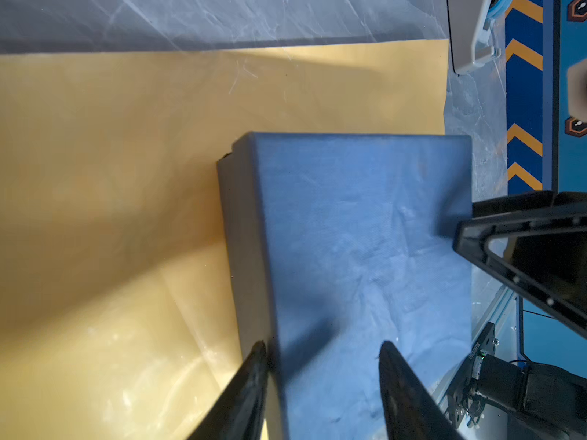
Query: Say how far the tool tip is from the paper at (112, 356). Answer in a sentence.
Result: The paper at (112, 356) is 10.1 cm away.
